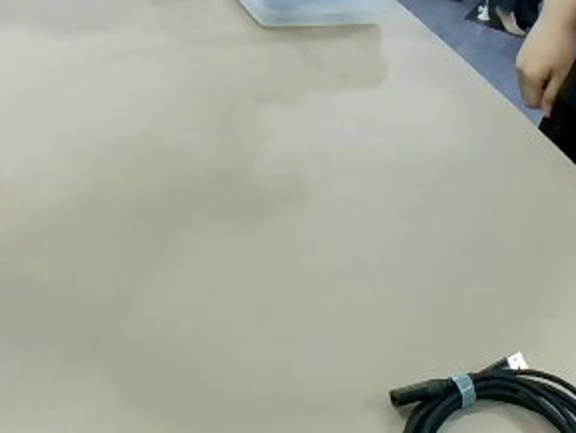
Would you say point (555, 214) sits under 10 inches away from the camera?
no
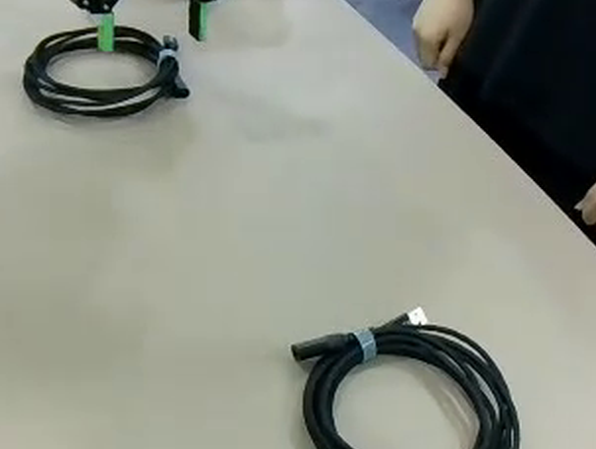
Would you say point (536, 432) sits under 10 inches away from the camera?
no
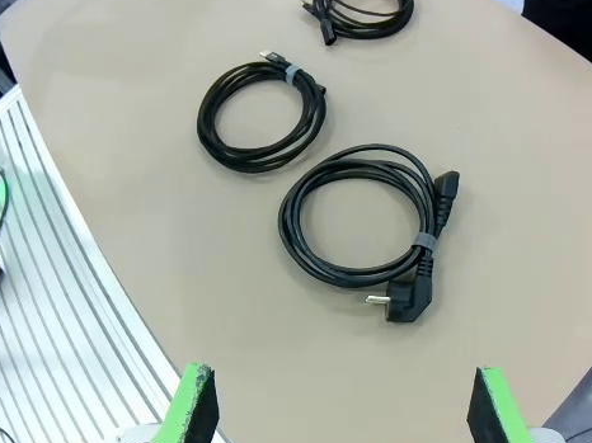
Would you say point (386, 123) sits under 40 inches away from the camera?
yes
